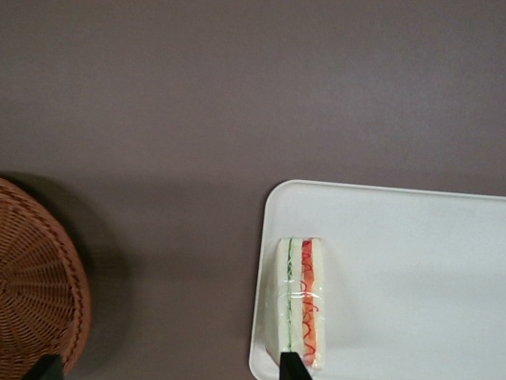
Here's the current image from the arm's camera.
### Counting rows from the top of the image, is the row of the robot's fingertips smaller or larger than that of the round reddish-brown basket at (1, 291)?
The row number is larger for the robot's fingertips.

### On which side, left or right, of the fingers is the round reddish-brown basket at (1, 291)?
It's left for the round reddish-brown basket at (1, 291).

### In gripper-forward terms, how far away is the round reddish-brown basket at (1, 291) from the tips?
Looks like 30.1 cm.

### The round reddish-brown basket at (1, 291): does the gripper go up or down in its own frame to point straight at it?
Go down.

